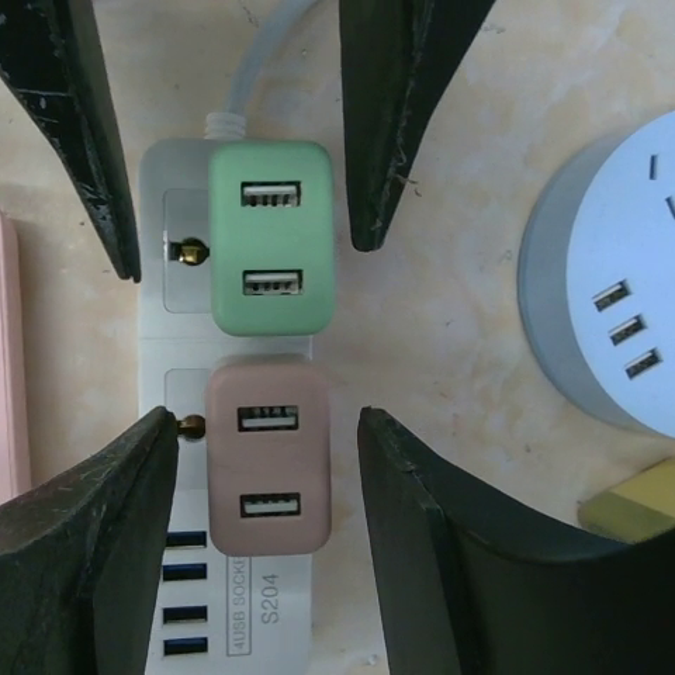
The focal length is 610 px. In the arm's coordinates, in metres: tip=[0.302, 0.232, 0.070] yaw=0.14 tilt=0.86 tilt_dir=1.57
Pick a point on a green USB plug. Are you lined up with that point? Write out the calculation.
Green USB plug: pixel (272, 245)
Spot straight below the gripper: (271, 425)
Error right in the image ≈ -0.004 m
Error up in the image ≈ 0.041 m
Image right, in the arm's axes = (cos(yaw), sin(yaw)) = (cos(0.14), sin(0.14)) = (0.990, 0.140)
Image up, in the arm's axes = (-sin(yaw), cos(yaw)) = (-0.140, 0.990)
Move = error right × image right + error up × image up = -0.004 × (0.990, 0.140) + 0.041 × (-0.140, 0.990) = (-0.010, 0.040) m
Target = tip + move = (0.302, 0.232) + (-0.010, 0.040) = (0.292, 0.272) m
Length of the move = √((-0.010)² + 0.040²) = 0.041 m
Lined up (within 0.02 m)? 0.041 ≥ 0.02, so no
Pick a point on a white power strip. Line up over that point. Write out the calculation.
White power strip: pixel (243, 605)
Spot straight below the gripper: (271, 425)
Error right in the image ≈ -0.004 m
Error up in the image ≈ -0.056 m
Image right, in the arm's axes = (cos(yaw), sin(yaw)) = (cos(0.14), sin(0.14)) = (0.990, 0.140)
Image up, in the arm's axes = (-sin(yaw), cos(yaw)) = (-0.140, 0.990)
Move = error right × image right + error up × image up = -0.004 × (0.990, 0.140) + (-0.056) × (-0.140, 0.990) = (0.004, -0.056) m
Target = tip + move = (0.302, 0.232) + (0.004, -0.056) = (0.306, 0.176) m
Length of the move = √(0.004² + (-0.056)²) = 0.056 m
Lined up to begin with (within 0.02 m)? 0.056 ≥ 0.02, so no
